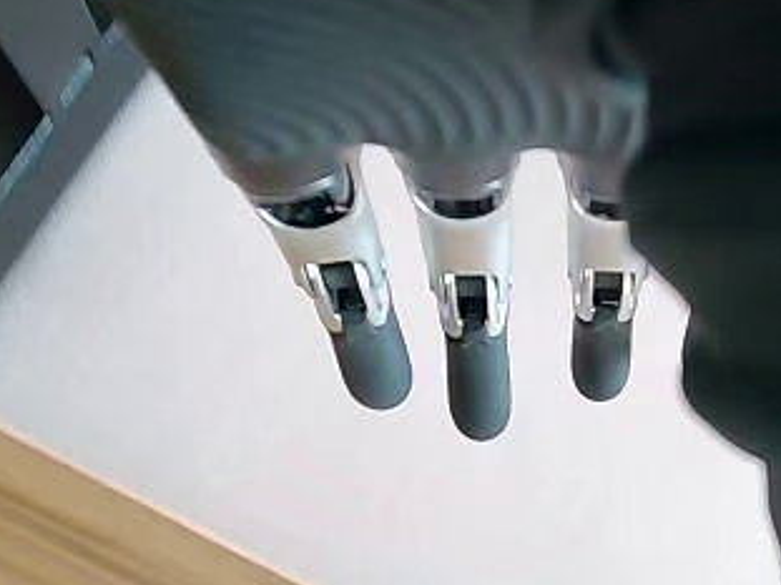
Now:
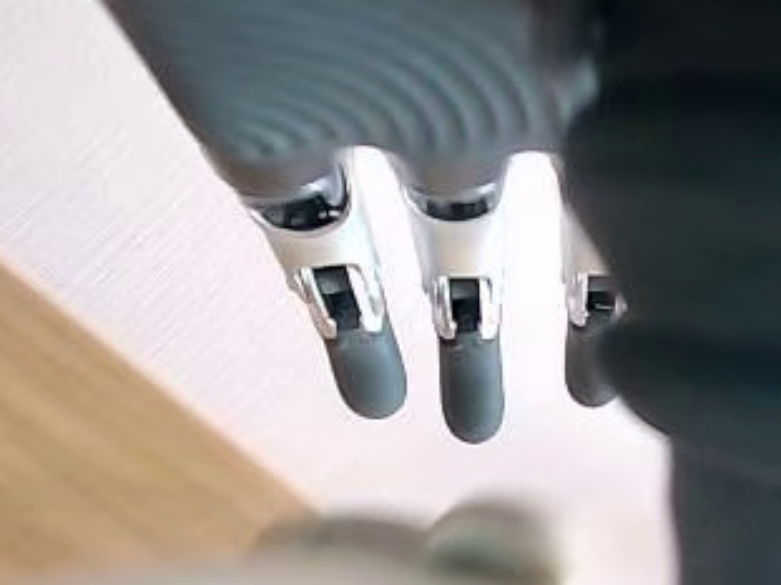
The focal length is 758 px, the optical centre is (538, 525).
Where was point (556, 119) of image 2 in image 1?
on the gripper
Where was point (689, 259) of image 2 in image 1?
on the gripper
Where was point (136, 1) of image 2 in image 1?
on the gripper
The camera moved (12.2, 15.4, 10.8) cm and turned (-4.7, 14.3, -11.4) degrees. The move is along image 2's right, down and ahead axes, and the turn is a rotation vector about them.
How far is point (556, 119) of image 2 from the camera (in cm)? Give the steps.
Same point in image 1: it moves with the camera, so can't triangulate
Depth ≈ 7.3 cm
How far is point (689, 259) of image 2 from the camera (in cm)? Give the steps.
Same point in image 1: it moves with the camera, so can't triangulate
Depth ≈ 5.5 cm
